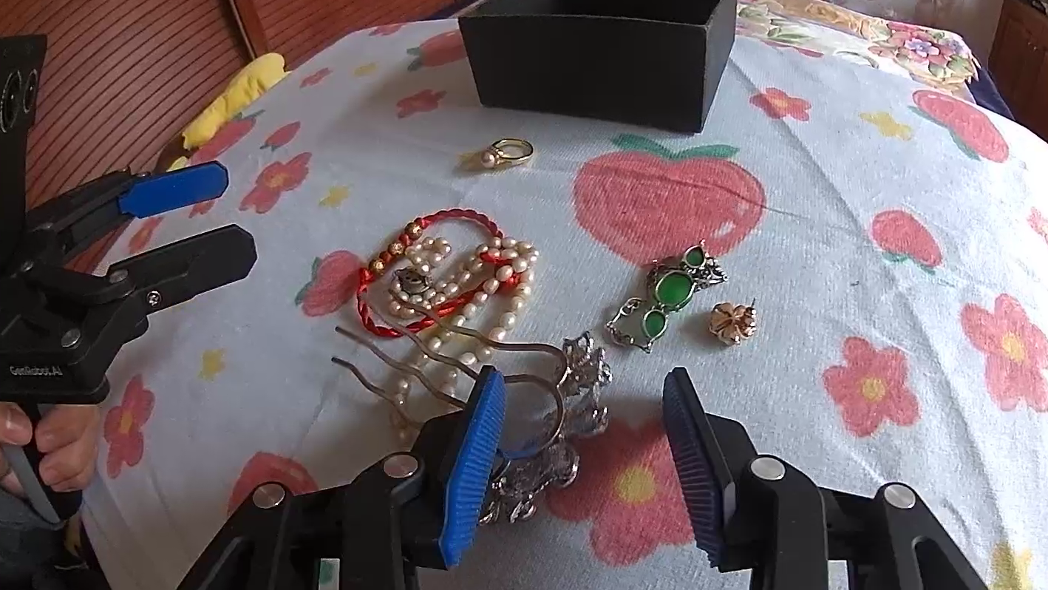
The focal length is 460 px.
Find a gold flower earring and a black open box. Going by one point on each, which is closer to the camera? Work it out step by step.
Gold flower earring: at (735, 321), depth ≈ 13.7 cm
Black open box: at (601, 43), depth ≈ 18.8 cm
Comparison: 13.7 < 18.8
Closer to the camera: gold flower earring
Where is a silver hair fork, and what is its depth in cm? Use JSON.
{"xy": [587, 366], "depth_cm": 13.3}
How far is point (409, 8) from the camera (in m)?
1.033
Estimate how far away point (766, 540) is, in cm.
5.9
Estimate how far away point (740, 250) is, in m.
0.161
